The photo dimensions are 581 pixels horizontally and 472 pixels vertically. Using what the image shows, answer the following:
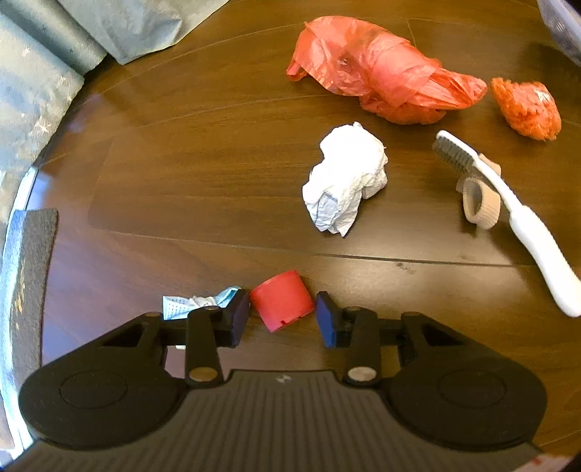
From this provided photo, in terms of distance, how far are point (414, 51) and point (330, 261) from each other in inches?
6.02

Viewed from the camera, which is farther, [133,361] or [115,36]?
[115,36]

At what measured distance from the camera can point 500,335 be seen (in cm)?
13.0

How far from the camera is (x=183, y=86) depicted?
0.924 feet

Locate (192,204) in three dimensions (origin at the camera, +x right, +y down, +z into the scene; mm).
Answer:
(-83, -32, 224)

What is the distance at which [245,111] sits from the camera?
0.232 m

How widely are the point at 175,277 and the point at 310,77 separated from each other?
21.2 centimetres

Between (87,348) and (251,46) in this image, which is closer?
(87,348)

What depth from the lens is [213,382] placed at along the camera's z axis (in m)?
0.061

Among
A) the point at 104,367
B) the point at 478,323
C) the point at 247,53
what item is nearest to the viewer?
the point at 104,367

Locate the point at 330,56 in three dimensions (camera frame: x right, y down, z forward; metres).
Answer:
(0.030, -0.136, 0.168)

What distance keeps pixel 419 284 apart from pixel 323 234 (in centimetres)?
7.0

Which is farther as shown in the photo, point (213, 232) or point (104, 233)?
point (104, 233)

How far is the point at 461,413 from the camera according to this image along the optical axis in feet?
0.145

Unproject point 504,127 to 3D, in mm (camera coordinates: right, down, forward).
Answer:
(170, -91, 155)

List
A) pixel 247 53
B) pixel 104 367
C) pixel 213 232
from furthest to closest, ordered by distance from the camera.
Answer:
pixel 247 53 → pixel 213 232 → pixel 104 367

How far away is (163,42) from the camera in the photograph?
33.6 cm

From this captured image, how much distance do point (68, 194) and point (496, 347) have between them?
537 millimetres

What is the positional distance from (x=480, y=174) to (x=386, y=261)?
0.085 metres

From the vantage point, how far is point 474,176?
142mm

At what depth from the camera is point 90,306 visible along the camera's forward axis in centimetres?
24.6

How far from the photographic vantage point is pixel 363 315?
10.1 centimetres

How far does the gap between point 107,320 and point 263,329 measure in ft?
0.583
